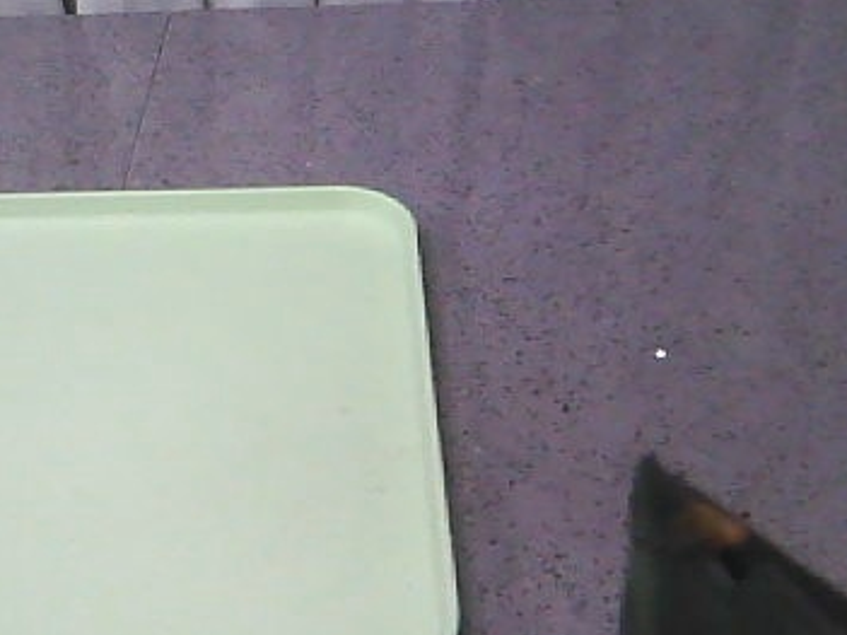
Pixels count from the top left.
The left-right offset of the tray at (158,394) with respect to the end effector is 4 cm to the left.
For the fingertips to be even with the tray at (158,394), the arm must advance 30 cm.
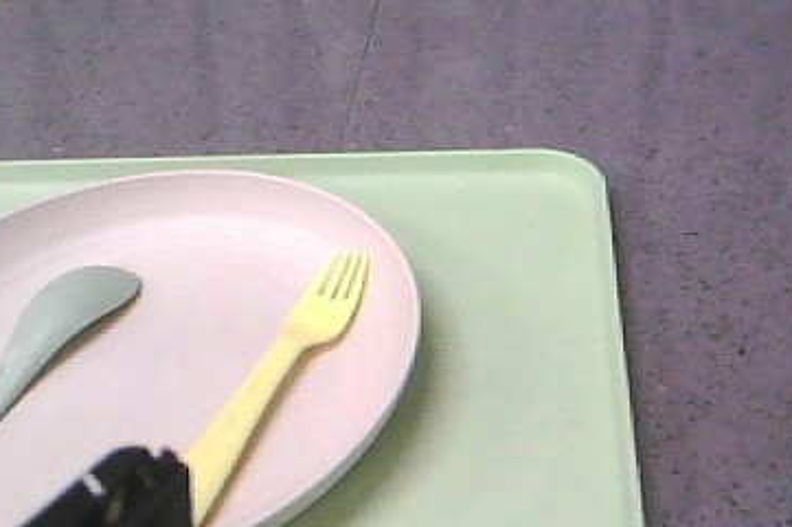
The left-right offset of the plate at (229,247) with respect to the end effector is 11 cm to the left.
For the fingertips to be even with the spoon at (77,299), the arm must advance 31 cm.
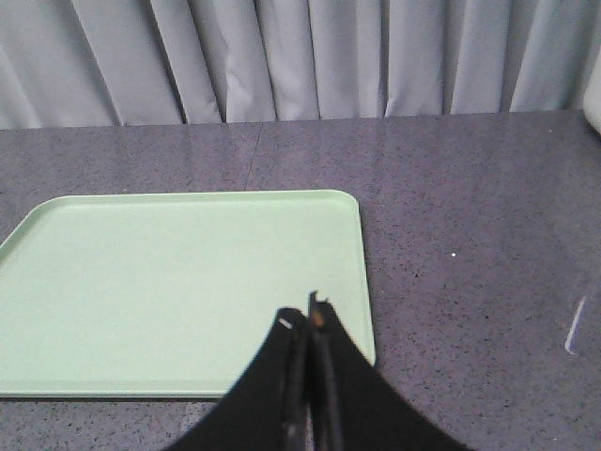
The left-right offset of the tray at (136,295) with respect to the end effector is 15 cm to the left.
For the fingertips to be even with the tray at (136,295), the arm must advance 27 cm.
